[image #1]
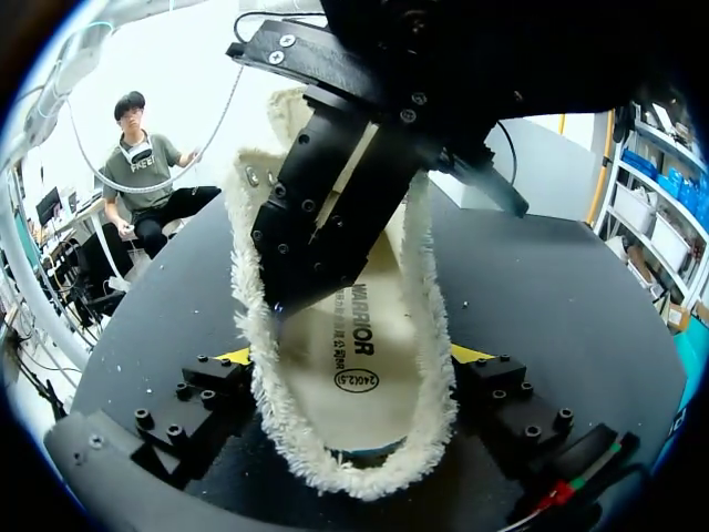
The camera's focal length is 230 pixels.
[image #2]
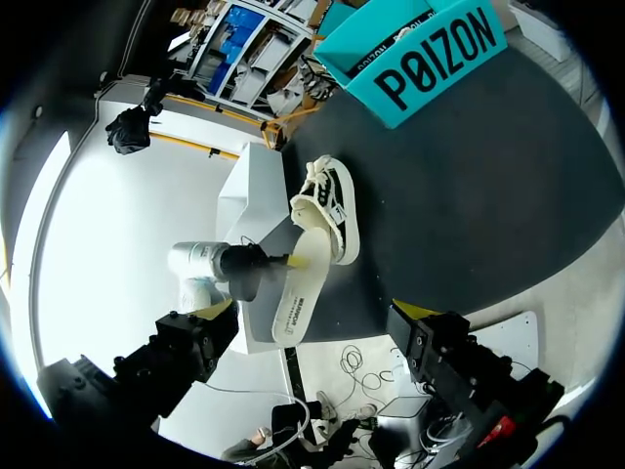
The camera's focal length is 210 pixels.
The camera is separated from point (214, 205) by 178 centimetres.
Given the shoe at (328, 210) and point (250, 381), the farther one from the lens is point (250, 381).
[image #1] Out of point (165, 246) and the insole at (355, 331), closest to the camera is the insole at (355, 331).
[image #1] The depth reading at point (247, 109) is 114 centimetres.
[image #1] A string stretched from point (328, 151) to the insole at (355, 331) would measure 9 centimetres.
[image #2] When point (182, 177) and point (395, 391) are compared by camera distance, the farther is point (182, 177).
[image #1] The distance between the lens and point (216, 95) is 103 centimetres.
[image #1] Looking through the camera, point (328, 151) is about 7 centimetres away.
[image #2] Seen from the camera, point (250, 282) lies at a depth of 39 centimetres.
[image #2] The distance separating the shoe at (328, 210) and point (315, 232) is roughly 5 centimetres.
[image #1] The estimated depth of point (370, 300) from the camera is 13 centimetres.
